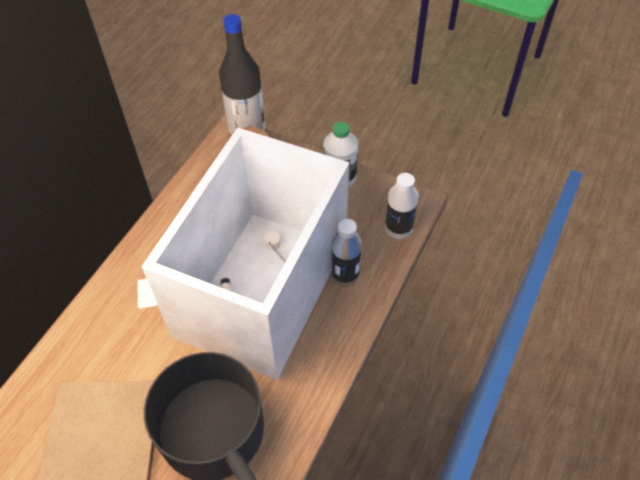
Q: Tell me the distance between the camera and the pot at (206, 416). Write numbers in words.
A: one hundred eight centimetres
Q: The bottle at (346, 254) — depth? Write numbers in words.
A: one hundred thirteen centimetres
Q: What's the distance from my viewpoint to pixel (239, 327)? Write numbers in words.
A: one hundred one centimetres
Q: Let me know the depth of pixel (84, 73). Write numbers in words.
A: one hundred fifty centimetres
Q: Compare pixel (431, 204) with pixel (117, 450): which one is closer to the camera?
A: pixel (117, 450)
